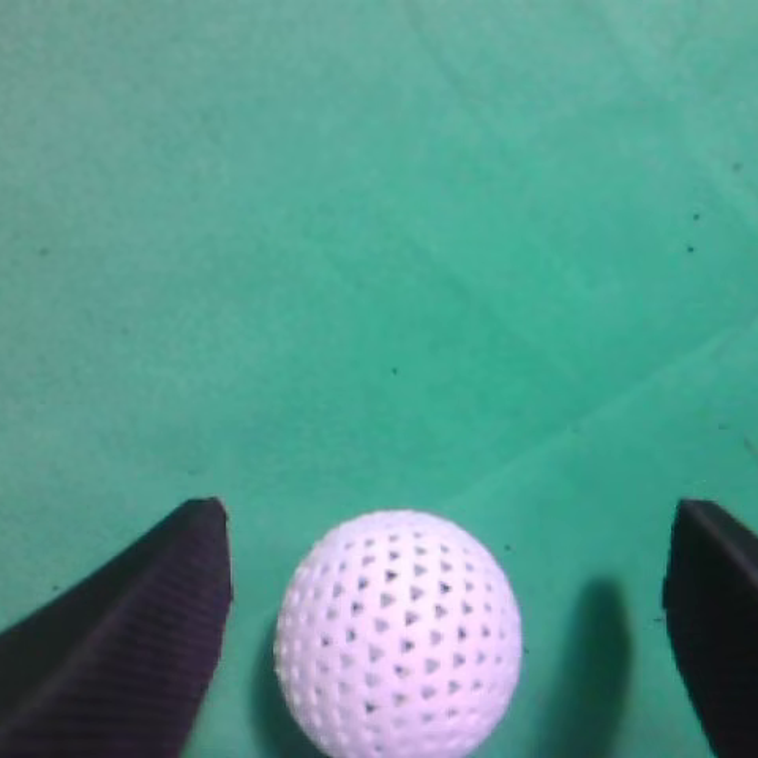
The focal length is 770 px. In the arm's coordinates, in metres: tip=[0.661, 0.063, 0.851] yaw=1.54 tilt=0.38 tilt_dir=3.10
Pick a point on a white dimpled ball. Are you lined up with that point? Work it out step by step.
White dimpled ball: pixel (400, 624)
Where the gripper would land: (455, 556)
Gap right in the picture ~ -0.008 m
Gap up in the picture ~ -0.008 m
Picture right, in the arm's axes = (cos(yaw), sin(yaw)) = (cos(1.54), sin(1.54)) = (0.031, 1.000)
Picture up, in the arm's axes = (-sin(yaw), cos(yaw)) = (-1.000, 0.031)
Move = gap right * picture right + gap up * picture up = -0.008 * (0.031, 1.000) + (-0.008) * (-1.000, 0.031) = (0.008, -0.008) m
Goal = tip + move = (0.661, 0.063) + (0.008, -0.008) = (0.669, 0.055) m
Length of the move = sqrt(0.008**2 + (-0.008)**2) = 0.011 m
Lined up (within 0.02 m)? 0.011 < 0.02, so yes
